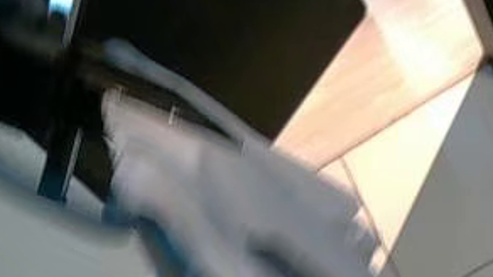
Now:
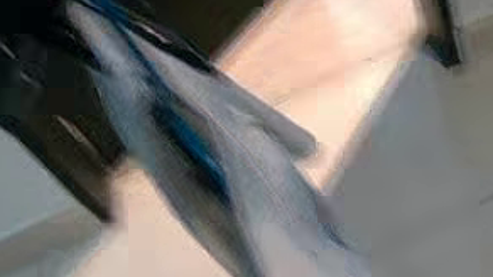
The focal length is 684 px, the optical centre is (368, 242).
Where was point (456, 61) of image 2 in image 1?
out of view
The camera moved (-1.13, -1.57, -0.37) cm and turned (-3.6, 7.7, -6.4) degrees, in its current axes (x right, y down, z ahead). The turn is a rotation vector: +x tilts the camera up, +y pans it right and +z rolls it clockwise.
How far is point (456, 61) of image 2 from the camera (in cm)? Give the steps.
Same point in image 1: out of view, so can't triangulate
Depth by eye ≈ 127.0 cm
